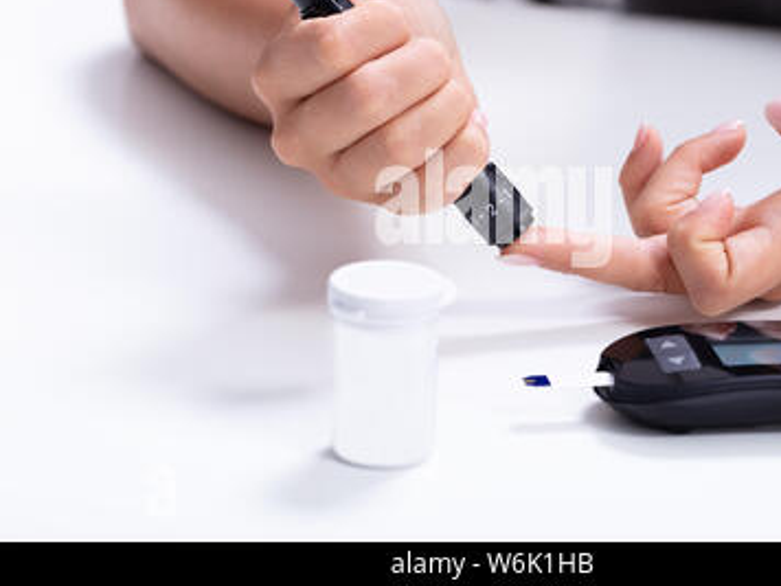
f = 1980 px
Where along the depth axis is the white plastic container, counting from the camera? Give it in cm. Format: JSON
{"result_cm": 51.2}
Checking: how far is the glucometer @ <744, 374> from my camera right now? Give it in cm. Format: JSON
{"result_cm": 53.4}
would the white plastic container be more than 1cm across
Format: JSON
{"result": true}
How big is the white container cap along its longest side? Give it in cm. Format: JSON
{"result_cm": 3.2}
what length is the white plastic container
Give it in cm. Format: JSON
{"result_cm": 5.4}
